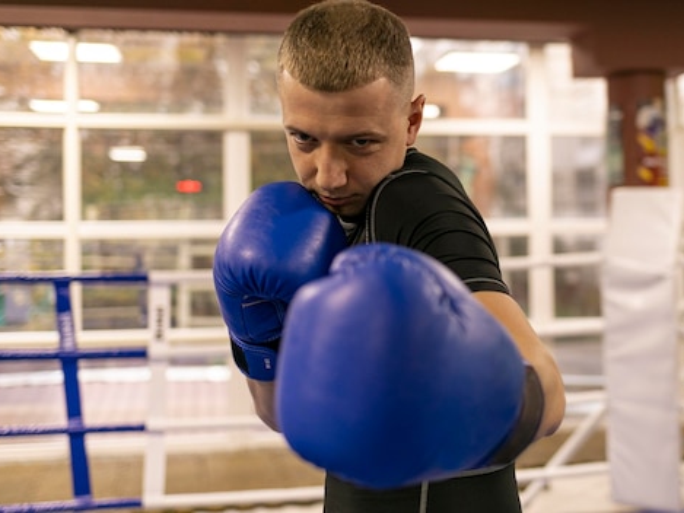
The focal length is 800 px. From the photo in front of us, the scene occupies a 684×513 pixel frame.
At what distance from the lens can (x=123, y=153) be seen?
448 cm

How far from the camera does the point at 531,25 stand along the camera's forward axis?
422 cm

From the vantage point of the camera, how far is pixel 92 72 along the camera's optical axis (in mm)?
4427

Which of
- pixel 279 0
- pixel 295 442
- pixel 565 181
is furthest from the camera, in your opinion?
pixel 565 181

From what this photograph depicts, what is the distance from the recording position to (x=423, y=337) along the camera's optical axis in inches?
21.6

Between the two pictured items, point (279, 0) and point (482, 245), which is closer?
point (482, 245)

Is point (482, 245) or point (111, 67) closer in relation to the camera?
point (482, 245)

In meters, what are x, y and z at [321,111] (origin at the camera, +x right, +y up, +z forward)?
(-0.02, 0.14, 0.76)

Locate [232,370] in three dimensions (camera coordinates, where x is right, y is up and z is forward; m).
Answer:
(-0.60, -0.63, 4.42)

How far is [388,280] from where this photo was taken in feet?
1.80

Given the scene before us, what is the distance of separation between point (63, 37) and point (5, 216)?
3.33ft

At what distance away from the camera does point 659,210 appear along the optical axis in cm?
270

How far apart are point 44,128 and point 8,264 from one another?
763mm

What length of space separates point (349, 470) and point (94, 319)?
4177mm

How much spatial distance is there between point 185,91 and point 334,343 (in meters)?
4.22

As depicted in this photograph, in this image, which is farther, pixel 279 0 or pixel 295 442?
pixel 279 0

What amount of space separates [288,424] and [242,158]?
13.3ft

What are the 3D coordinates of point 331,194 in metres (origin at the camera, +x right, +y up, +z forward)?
(-0.01, 0.07, 0.85)

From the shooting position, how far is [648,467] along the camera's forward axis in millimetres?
2693

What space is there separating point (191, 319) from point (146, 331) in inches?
10.5

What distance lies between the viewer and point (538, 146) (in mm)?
4797

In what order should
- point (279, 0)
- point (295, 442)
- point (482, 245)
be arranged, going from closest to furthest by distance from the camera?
point (295, 442) → point (482, 245) → point (279, 0)

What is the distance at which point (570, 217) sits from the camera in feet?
16.2
